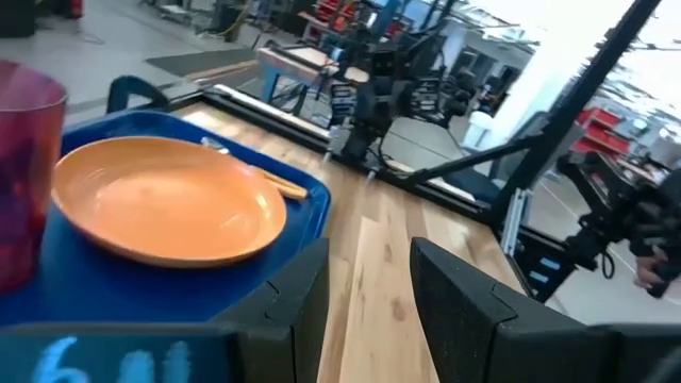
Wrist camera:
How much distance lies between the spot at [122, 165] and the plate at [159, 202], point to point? Approximately 0.08 m
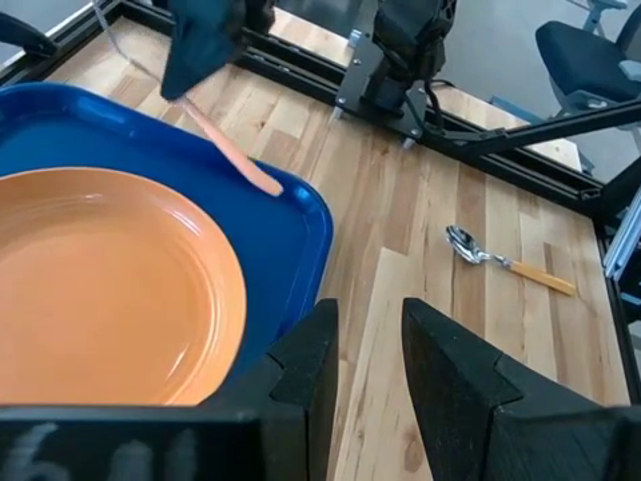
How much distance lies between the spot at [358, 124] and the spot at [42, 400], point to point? Approximately 0.48 m
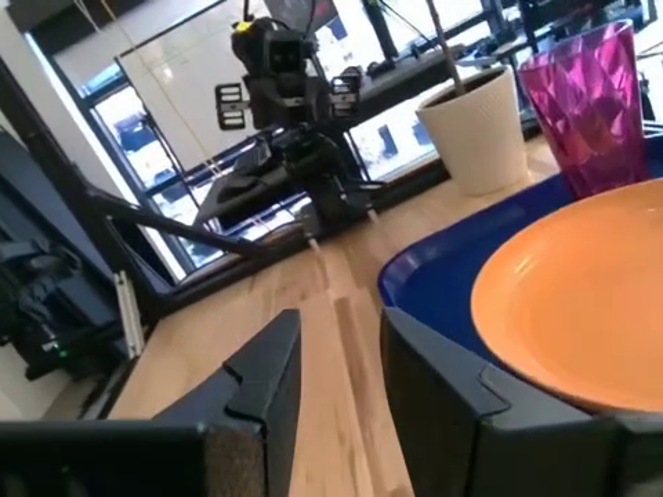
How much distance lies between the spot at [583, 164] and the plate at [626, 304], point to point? Approximately 0.16 m
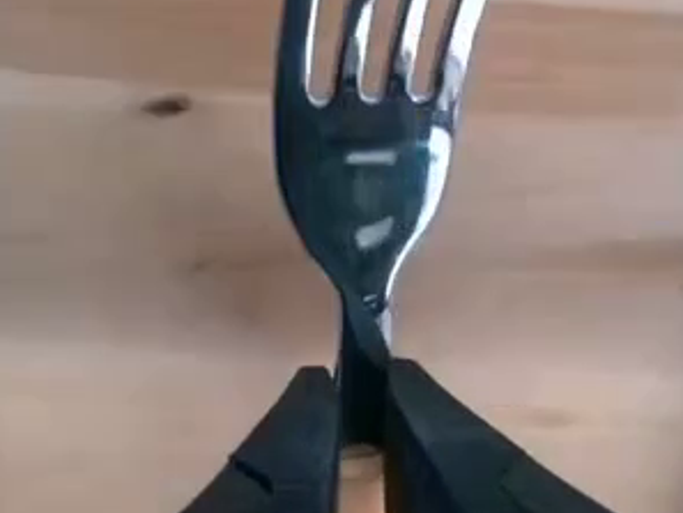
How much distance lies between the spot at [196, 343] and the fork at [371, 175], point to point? Approximately 0.05 m
